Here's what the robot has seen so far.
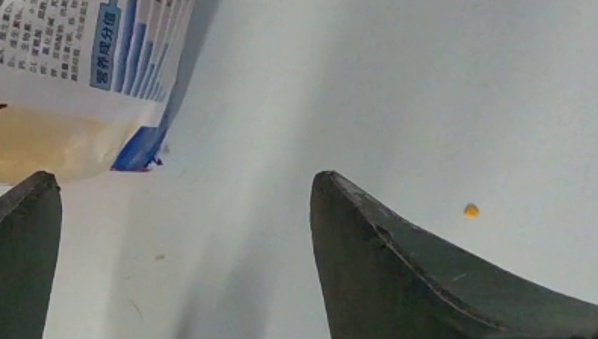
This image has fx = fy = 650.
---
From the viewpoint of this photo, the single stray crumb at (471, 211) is 41 cm away.
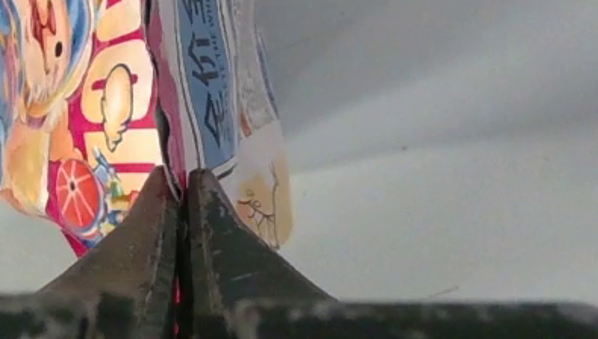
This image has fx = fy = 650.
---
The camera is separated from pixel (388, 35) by 47 cm.
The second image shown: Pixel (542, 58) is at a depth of 51 cm.
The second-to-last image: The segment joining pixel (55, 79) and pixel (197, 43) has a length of 15 cm.
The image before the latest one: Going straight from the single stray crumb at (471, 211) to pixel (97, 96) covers 24 cm.
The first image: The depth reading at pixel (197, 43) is 39 cm.
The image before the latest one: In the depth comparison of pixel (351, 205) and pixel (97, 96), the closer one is pixel (351, 205).
